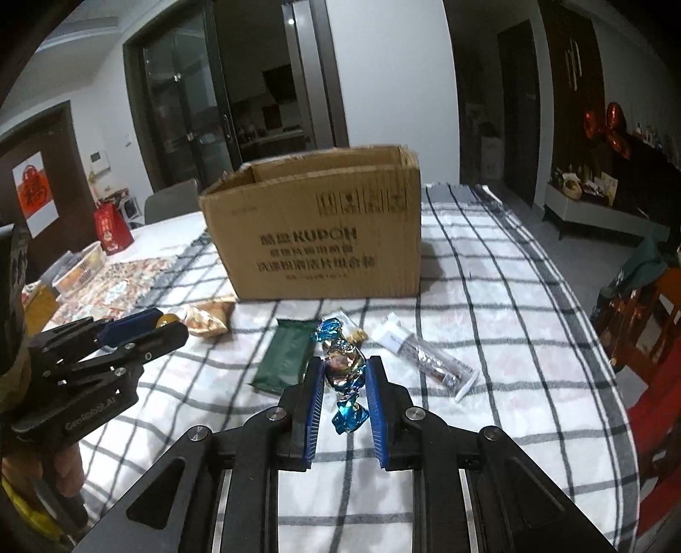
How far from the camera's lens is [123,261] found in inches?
23.58

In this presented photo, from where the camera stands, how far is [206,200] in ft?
0.80

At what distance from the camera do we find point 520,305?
0.26m

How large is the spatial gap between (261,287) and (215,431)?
181mm

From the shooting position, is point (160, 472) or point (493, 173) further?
point (493, 173)

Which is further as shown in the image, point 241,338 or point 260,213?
point 241,338

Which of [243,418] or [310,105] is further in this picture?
[310,105]

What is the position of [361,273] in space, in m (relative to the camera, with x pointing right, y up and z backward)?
(0.018, 0.021, -0.284)

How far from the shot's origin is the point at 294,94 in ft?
9.27

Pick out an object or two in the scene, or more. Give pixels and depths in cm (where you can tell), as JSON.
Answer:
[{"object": "red gift bag", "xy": [112, 230]}, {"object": "blue-and-silver wrapped candy", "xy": [345, 370], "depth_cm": 11.8}, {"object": "green packet", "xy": [285, 355], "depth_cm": 24.7}, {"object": "plastic basket", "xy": [81, 268]}, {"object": "long silver-white packet", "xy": [430, 357], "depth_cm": 21.7}]

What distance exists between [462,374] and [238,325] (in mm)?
256

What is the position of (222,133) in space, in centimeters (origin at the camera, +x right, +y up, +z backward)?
(-80.5, 105.7, -136.6)

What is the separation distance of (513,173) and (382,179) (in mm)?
3288

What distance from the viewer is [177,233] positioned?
652 mm

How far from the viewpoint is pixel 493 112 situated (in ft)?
7.75

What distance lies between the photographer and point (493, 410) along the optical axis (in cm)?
17.9

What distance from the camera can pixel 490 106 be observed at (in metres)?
2.33

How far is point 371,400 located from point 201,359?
0.824 ft
